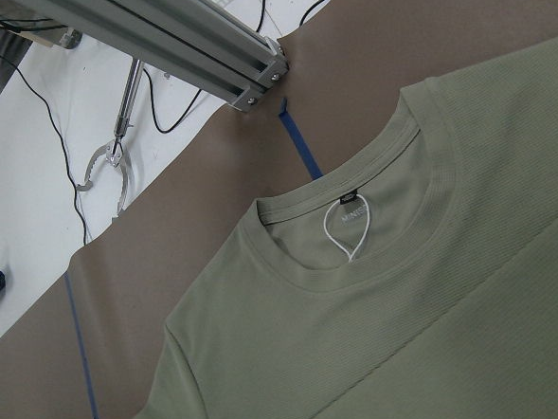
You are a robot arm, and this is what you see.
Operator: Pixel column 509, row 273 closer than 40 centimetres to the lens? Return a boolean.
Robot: True
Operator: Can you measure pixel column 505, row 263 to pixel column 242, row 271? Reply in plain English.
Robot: Straight line: 22.7 centimetres.
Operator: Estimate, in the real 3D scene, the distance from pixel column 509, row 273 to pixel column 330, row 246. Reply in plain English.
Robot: Estimated: 13.4 centimetres.
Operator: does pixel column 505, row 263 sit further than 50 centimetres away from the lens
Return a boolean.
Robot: False
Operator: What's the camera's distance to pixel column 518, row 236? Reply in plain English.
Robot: Depth: 28.3 centimetres.
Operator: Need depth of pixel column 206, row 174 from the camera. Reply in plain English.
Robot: Roughly 46.6 centimetres.
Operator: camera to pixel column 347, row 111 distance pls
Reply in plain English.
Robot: 37.2 centimetres.
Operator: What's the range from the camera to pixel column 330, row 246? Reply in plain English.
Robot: About 36.5 centimetres from the camera.
